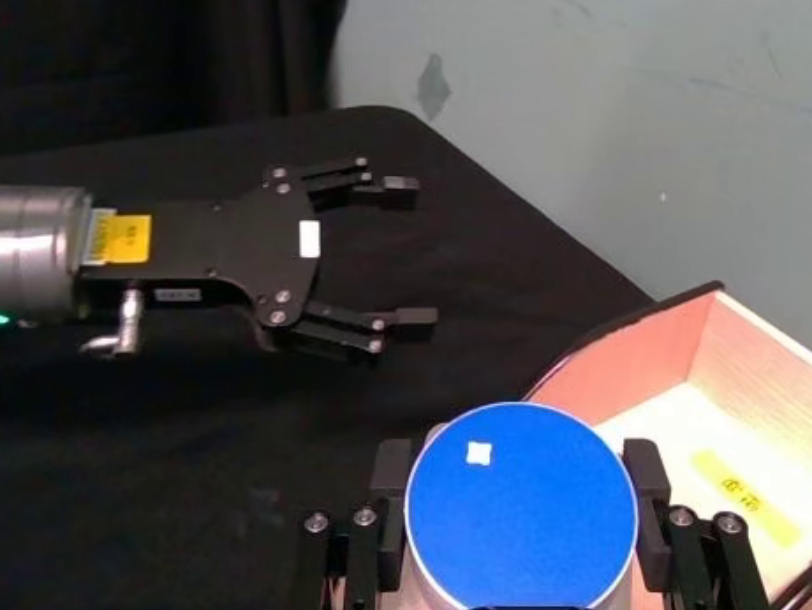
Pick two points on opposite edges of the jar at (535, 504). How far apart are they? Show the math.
Physical size ≈ 4.6 cm
Endpoints: (405, 507), (636, 503)
Size in pixels = √((636 − 405)² + (507 − 503)²) = 231 px
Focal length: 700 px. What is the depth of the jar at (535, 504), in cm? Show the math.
Depth = focal length × physical size ÷ size in pixels = 700 × 4.6 ÷ 231 = 13.9 cm
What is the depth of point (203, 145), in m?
0.693
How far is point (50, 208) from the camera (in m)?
0.279
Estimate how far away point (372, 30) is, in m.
0.850
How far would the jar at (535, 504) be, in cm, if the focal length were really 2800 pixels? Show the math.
Depth = focal length × physical size ÷ size in pixels = 2800 × 4.6 ÷ 231 = 55.8 cm
